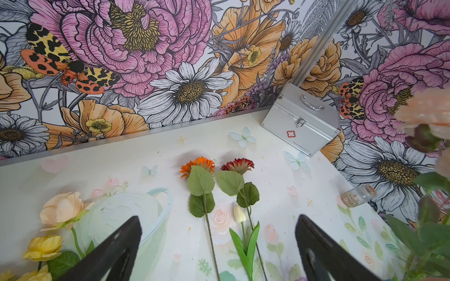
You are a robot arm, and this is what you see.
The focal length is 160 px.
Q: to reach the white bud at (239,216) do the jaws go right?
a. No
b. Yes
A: b
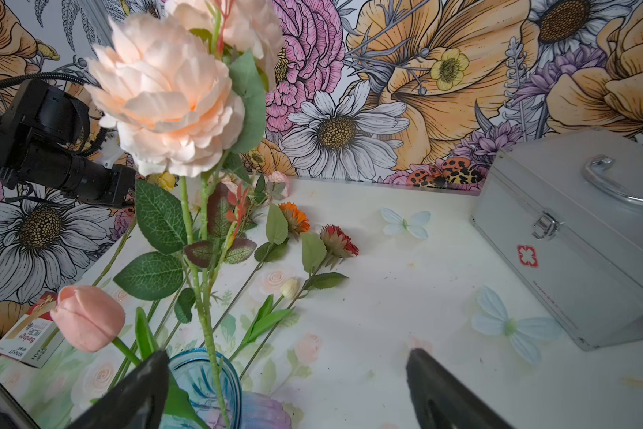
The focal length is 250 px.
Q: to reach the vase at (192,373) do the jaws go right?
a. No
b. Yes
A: a
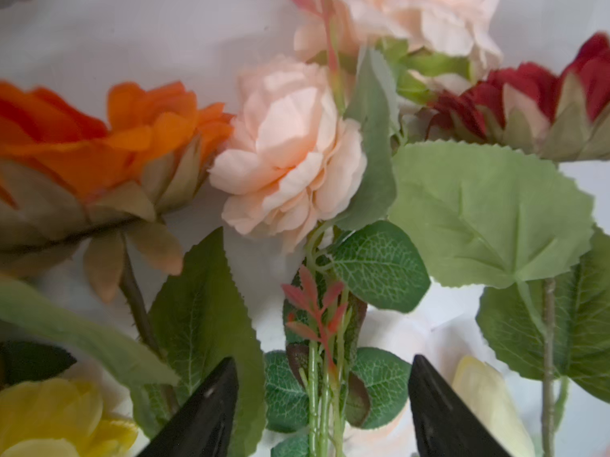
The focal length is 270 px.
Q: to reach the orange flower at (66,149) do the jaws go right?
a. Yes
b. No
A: b
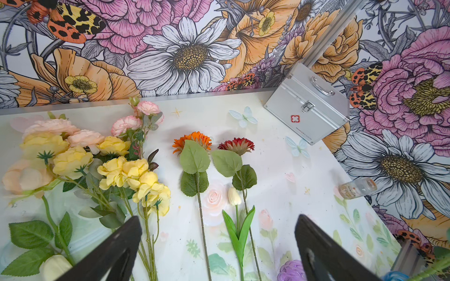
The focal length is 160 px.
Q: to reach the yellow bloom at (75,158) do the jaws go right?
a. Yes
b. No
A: b
